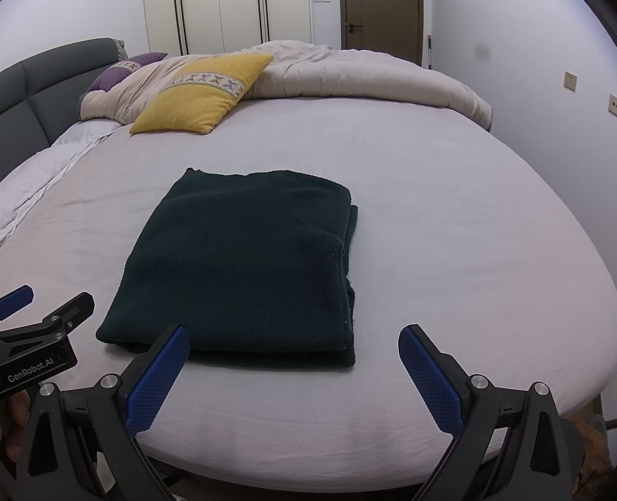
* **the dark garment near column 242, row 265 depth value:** 21.9 cm
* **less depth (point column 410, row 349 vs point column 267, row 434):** point column 410, row 349
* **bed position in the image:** column 468, row 236
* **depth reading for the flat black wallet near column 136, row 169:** not in the image
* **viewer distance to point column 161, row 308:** 19.1 cm
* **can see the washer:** no
